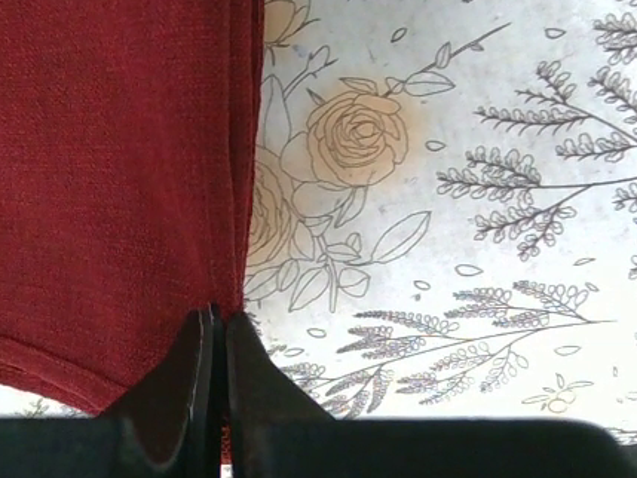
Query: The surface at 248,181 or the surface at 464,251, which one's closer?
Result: The surface at 248,181, I think.
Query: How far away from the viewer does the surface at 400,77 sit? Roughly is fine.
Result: Roughly 166 millimetres from the viewpoint.
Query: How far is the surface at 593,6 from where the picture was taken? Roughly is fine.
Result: 157 millimetres from the camera.
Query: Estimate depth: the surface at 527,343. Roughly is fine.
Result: 191 millimetres, roughly.
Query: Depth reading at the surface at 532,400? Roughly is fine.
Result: Roughly 198 millimetres from the viewpoint.
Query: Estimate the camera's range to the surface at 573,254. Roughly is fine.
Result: 180 millimetres, roughly.
